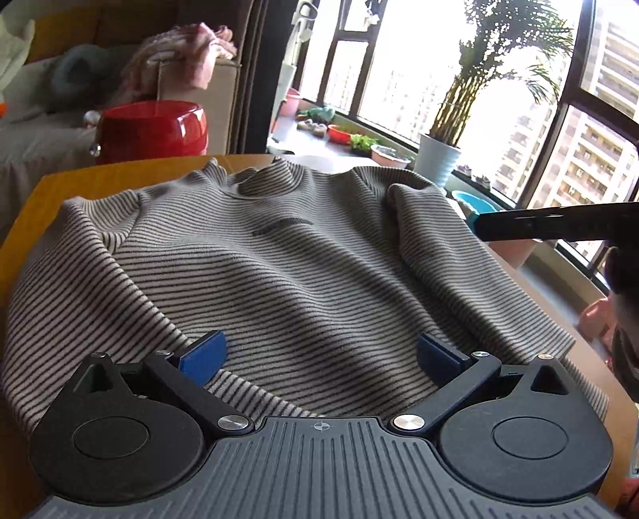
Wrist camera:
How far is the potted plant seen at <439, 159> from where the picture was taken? 1.75 m
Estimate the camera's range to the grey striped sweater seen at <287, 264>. 0.21 m
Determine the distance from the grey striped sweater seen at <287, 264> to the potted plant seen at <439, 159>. 1.86 m
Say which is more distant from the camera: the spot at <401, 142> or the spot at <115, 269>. The spot at <401, 142>
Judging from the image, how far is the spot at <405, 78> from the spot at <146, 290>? 2.85 m
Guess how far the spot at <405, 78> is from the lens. 2.25 m
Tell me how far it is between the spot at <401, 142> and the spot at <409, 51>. 0.91 m
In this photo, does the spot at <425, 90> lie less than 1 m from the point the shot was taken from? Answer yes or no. No
